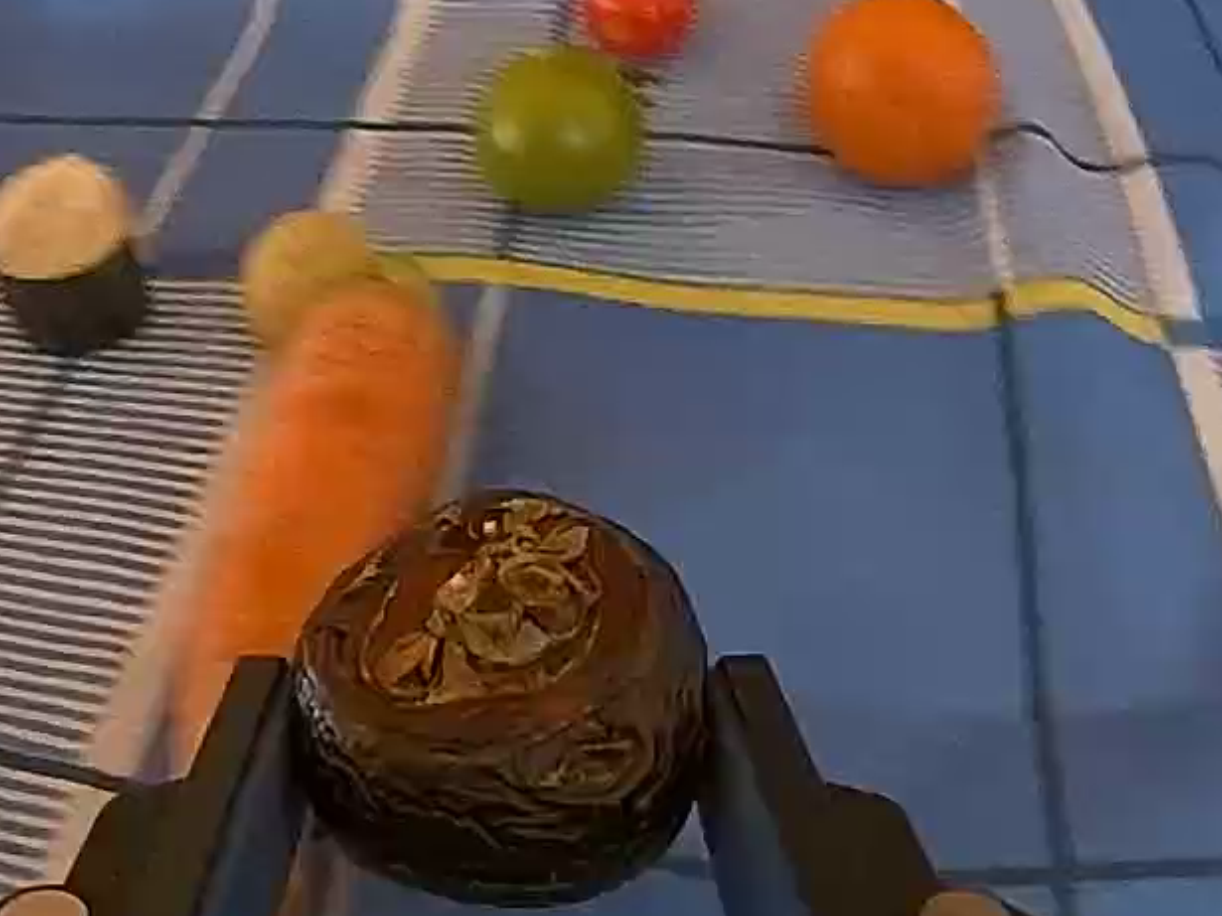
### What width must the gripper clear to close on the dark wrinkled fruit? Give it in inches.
Around 1.5 inches.

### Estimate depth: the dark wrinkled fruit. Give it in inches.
Around 4.2 inches.

